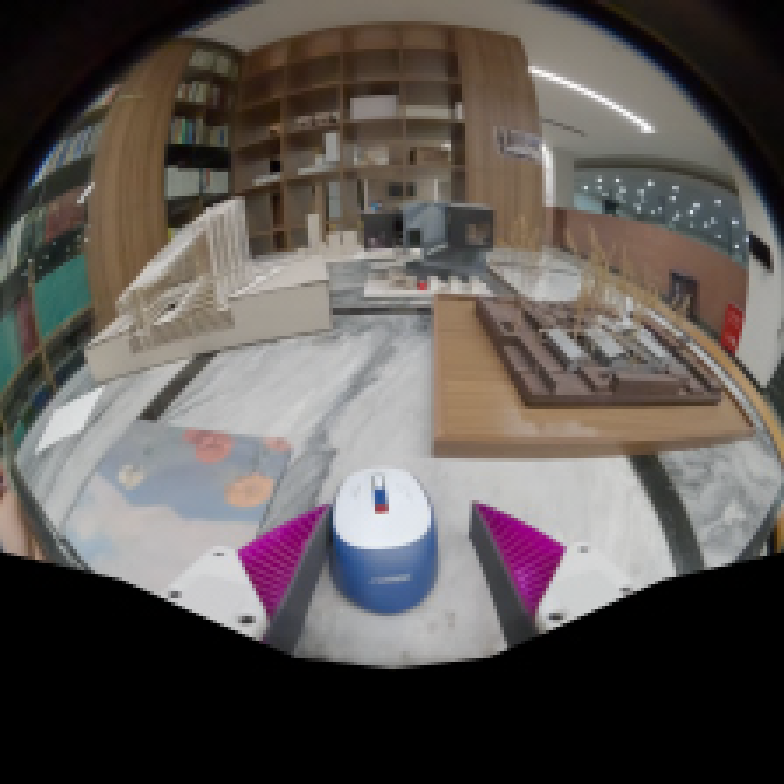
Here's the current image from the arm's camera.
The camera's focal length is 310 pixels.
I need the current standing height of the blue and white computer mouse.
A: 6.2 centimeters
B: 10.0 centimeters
A
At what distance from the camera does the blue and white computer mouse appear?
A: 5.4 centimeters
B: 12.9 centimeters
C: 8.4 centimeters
B
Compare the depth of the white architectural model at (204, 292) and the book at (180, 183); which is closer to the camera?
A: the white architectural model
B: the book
A
